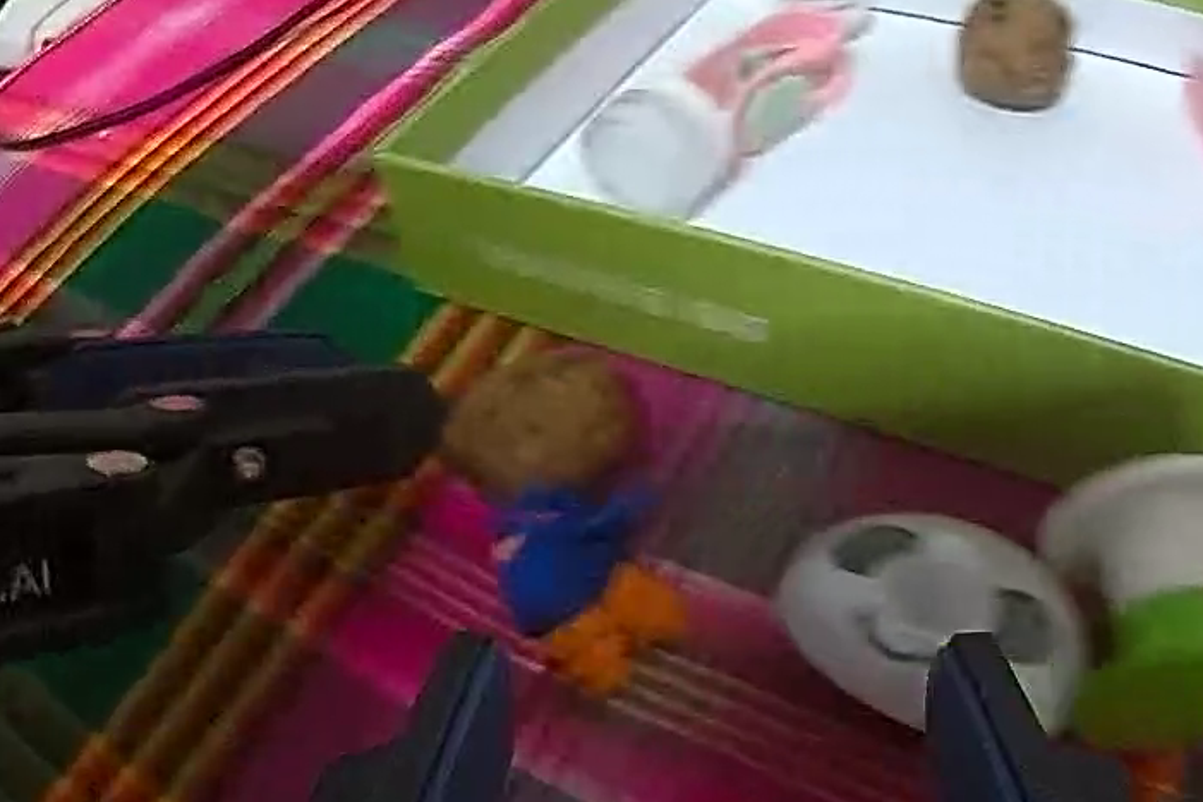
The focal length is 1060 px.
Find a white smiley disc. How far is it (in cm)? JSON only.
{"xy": [913, 617], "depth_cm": 13.4}
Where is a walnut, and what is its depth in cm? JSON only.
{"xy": [543, 421], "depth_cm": 16.3}
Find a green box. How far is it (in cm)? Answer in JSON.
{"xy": [891, 316], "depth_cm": 15.7}
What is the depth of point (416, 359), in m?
0.20
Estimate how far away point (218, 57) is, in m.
0.31
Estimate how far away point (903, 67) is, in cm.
25.6
